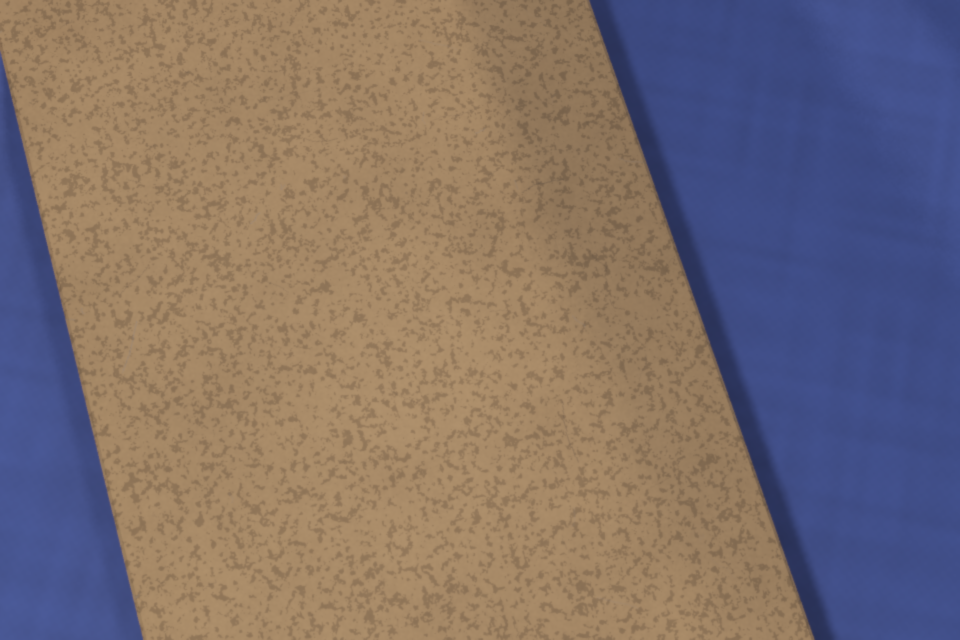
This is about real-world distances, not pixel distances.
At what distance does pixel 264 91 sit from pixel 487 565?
0.376 ft

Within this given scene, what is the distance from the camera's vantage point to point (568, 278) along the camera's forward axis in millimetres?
341

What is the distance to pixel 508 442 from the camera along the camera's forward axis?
1.085 ft

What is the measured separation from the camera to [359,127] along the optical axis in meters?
0.349

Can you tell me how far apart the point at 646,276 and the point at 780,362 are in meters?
0.042

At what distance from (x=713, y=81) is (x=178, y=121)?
0.416 feet

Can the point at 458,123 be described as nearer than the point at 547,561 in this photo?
No

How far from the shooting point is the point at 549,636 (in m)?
0.320

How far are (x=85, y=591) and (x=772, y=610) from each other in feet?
0.475

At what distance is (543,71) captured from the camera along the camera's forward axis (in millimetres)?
354

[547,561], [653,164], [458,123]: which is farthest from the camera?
[653,164]

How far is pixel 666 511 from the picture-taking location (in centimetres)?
32.8

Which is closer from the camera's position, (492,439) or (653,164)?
(492,439)

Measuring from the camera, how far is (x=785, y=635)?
322mm

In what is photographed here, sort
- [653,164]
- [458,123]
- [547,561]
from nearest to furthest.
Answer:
[547,561] → [458,123] → [653,164]

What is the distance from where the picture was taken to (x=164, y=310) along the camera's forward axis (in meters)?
0.335

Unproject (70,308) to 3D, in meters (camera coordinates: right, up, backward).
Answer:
(-0.086, 0.002, -0.335)

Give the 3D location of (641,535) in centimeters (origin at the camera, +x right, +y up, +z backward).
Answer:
(3.3, -4.4, -32.7)

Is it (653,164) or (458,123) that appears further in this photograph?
(653,164)

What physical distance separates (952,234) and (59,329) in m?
0.206

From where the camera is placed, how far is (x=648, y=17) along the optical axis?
38.4 centimetres

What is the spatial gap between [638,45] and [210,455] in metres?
0.143

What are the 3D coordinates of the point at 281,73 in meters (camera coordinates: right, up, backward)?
(-0.044, 0.054, -0.352)
